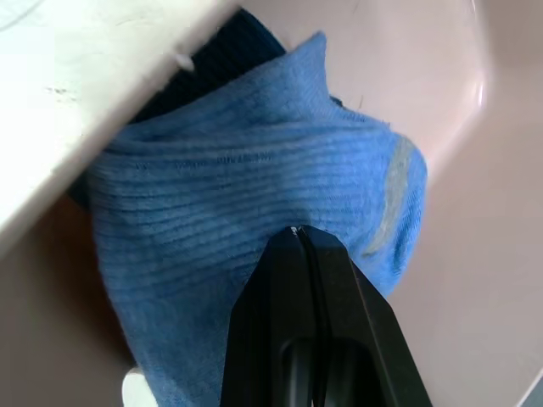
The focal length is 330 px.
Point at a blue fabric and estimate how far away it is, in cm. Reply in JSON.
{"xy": [195, 184], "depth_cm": 8.7}
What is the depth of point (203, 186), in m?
0.088
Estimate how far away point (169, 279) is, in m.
0.089
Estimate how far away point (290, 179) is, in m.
0.091
